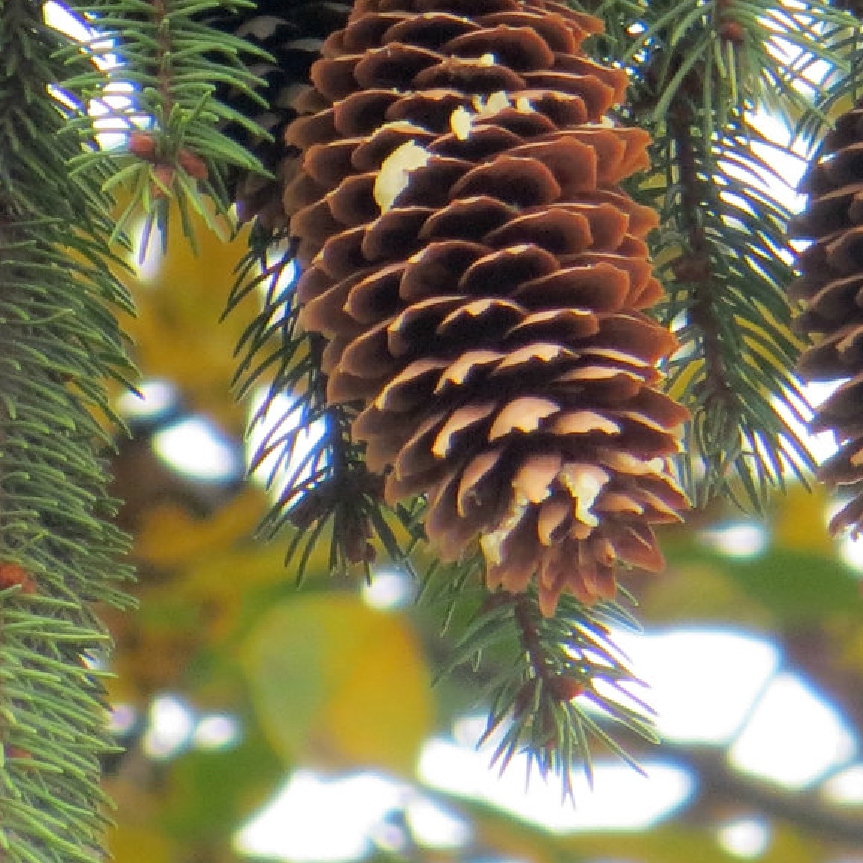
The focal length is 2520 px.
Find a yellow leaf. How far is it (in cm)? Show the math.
Position in the image: (339, 683)
Edge pixels: (256, 624), (421, 739)
Apparent size = √((421 - 256)² + (739 - 624)²) = 201 px
Real size ≈ 6.0 cm
Distance = focal length · real size / apparent size = 2520 · 6.0 / 201 = 75.2 cm
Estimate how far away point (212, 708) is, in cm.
85.5
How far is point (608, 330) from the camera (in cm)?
39.2
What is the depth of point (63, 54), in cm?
43.1
